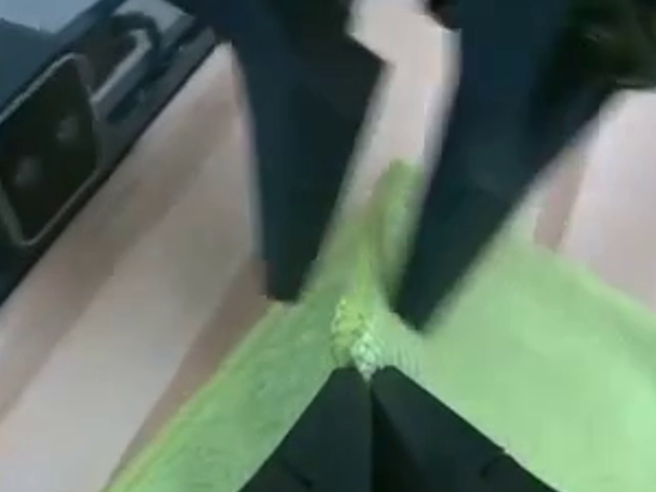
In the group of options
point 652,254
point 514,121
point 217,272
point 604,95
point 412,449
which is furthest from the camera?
point 652,254

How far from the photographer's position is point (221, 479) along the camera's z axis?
17.7 cm

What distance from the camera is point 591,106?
0.16 meters

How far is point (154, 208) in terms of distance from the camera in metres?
0.22

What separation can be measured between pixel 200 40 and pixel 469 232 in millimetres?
164

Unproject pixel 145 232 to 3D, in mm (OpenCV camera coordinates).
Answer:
(-57, -4, 219)

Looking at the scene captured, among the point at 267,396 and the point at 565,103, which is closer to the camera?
the point at 565,103

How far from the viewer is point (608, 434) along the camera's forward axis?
0.20 m

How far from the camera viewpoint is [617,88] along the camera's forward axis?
0.16 meters

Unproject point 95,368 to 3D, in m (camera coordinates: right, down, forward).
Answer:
(-0.064, 0.034, 0.190)

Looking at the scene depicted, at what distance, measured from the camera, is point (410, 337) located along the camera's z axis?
206mm

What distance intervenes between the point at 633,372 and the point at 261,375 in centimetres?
10.8

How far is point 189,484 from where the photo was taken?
17.6 centimetres

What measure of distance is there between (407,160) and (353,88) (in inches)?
2.68

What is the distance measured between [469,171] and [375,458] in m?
0.07

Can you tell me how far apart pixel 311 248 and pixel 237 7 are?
0.06 m

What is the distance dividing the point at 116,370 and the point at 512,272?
124mm

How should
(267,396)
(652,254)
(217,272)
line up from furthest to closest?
(652,254)
(217,272)
(267,396)

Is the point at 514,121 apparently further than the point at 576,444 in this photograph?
No

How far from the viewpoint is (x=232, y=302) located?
0.21 meters

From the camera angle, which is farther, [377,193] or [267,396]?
[377,193]

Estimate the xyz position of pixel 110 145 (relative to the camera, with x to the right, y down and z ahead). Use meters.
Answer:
(-0.072, -0.033, 0.233)

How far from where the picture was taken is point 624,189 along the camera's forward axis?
0.25 m
